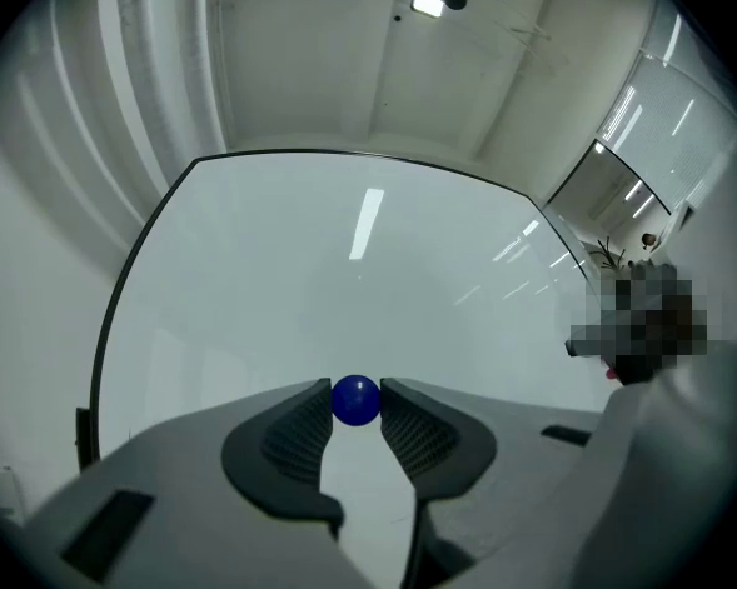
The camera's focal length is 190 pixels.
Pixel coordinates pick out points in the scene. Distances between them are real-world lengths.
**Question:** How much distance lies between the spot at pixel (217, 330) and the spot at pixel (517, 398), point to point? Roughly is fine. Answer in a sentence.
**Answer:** The distance from the spot at pixel (217, 330) to the spot at pixel (517, 398) is 0.40 m.

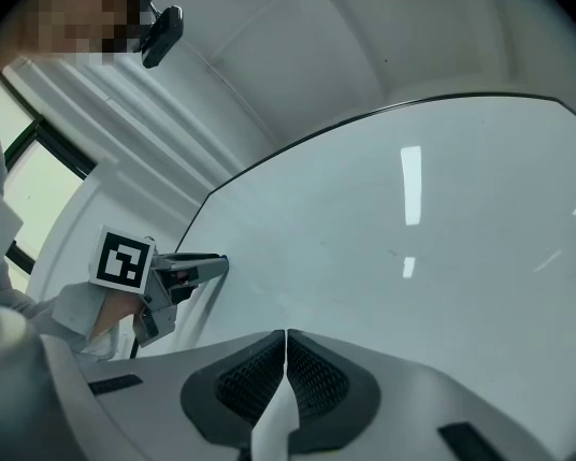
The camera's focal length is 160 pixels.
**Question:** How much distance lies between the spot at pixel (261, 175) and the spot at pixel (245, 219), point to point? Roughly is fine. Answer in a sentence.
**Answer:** The distance from the spot at pixel (261, 175) to the spot at pixel (245, 219) is 0.16 m.

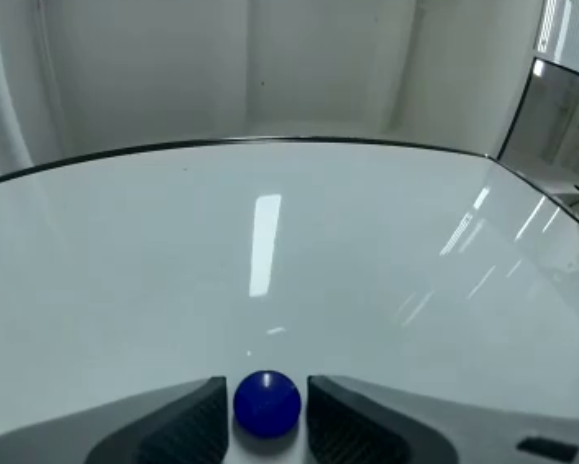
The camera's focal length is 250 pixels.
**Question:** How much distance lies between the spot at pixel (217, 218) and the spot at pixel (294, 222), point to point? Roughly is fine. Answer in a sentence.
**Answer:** The distance from the spot at pixel (217, 218) to the spot at pixel (294, 222) is 0.07 m.

